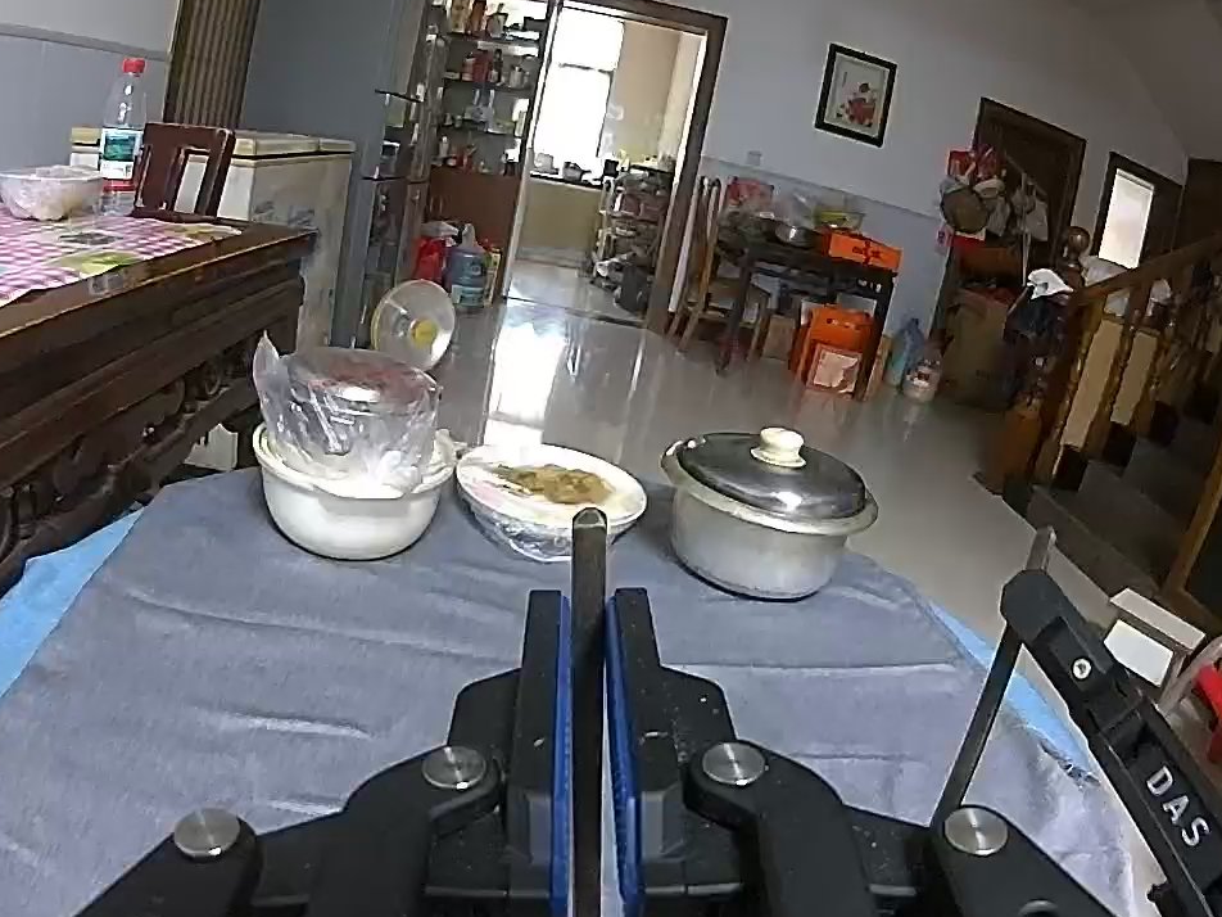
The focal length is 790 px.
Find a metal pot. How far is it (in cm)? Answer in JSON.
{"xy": [764, 522], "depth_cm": 68.2}
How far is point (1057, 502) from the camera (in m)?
2.704
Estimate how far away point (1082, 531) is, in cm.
248.6
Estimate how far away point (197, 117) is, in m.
2.517
